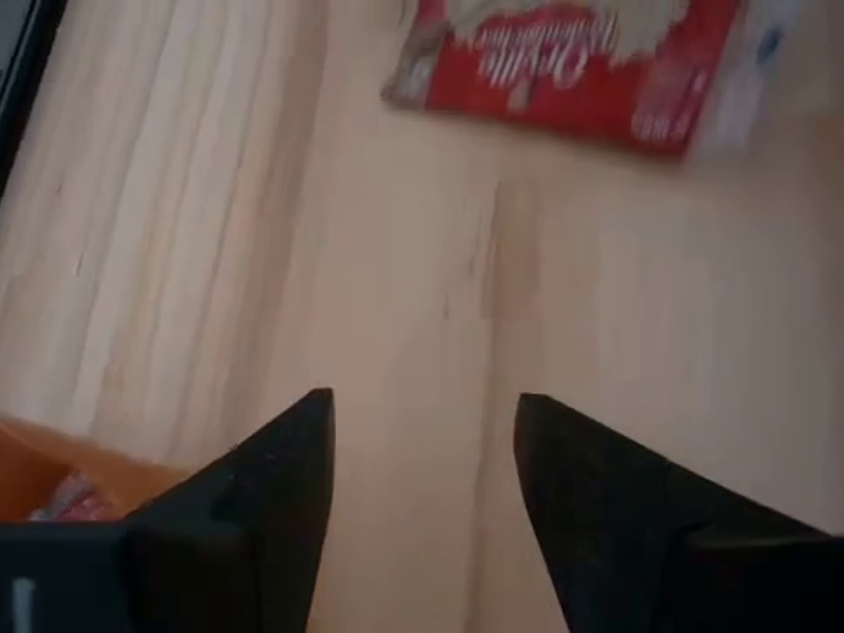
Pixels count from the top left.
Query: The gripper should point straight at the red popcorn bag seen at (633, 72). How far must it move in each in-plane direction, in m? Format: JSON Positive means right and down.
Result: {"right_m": 0.113, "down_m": -0.076}
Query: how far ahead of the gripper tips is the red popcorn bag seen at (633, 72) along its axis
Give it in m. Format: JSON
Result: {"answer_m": 0.208}
